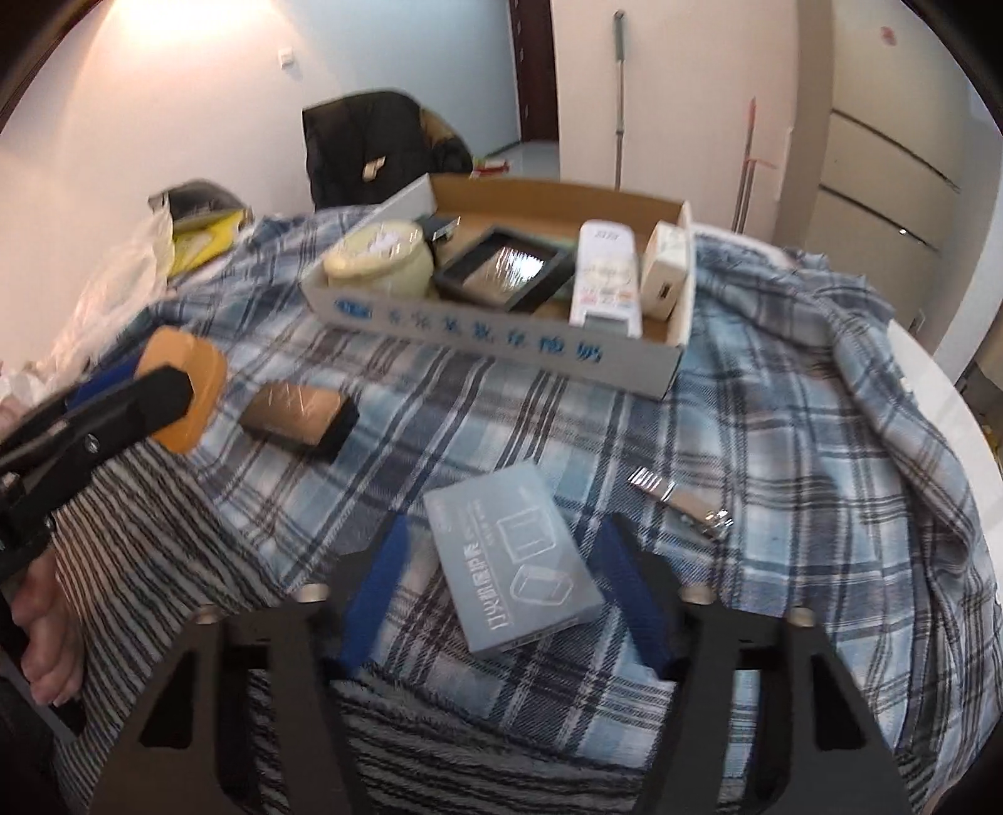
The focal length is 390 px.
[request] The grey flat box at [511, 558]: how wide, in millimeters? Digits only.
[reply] 46
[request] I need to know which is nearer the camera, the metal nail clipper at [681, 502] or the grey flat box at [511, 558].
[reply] grey flat box
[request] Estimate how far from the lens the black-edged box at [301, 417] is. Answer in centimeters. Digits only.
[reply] 17.8
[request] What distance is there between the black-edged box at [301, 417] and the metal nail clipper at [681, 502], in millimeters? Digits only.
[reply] 183
